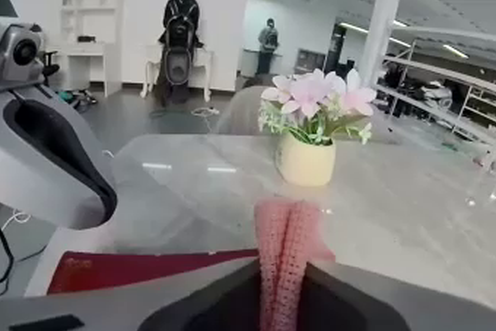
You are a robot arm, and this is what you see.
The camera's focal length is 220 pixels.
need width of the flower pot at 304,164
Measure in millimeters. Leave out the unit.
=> 70
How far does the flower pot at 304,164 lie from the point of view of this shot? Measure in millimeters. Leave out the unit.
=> 369
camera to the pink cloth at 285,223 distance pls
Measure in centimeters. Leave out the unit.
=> 9
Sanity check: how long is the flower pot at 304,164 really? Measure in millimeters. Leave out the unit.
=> 104
